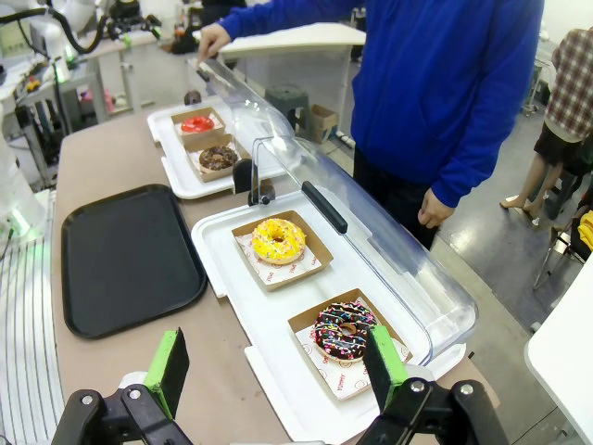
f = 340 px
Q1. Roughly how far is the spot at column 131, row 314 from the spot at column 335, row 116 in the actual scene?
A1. 2.517 metres.

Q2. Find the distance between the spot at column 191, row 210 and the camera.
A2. 0.676 metres.

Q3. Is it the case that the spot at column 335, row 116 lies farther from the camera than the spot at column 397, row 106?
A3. Yes.

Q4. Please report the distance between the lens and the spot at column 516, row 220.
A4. 2.007 metres.

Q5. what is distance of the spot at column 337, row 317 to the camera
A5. 0.468 metres.

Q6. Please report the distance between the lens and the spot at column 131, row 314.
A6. 0.491 metres.

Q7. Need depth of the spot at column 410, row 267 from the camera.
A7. 0.401 metres.

